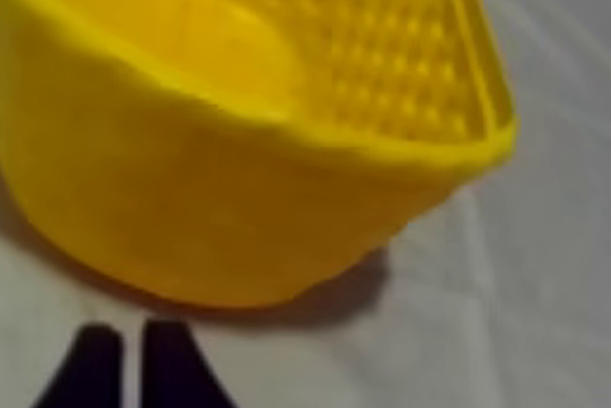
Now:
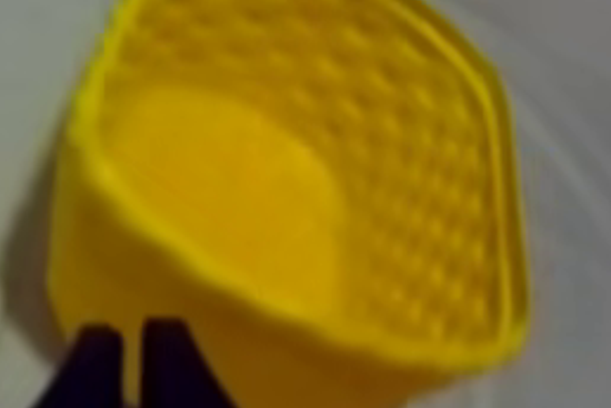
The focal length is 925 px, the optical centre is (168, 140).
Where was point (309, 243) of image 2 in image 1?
[268, 103]
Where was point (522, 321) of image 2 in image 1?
[508, 123]
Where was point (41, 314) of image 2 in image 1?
out of view
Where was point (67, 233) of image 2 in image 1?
[9, 79]
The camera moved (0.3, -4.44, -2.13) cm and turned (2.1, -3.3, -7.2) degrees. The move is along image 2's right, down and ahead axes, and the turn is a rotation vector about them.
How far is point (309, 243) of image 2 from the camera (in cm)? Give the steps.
Same point in image 1: (268, 103)
Lens distortion: small
Without the rotation = (268, 103) rotated by (-2.1, 3.3, 7.2) degrees = (324, 153)
Parallax in y = 153 - 243 = -90 px
Pixels from centre = 153 - 140 = 13 px
Depth = (focal length × move down - pixels from centre × move ahead) / parallax = (925 × (-4.44) - 13 × (-2.13)) / (-90) = (-4107 - (-27.69)) / (-90) = -4079.31 / (-90) = 45.3 cm
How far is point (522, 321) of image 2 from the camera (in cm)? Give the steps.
Same point in image 1: (508, 123)
Lens distortion: too large to triangulate
Depth ≈ 31.1 cm
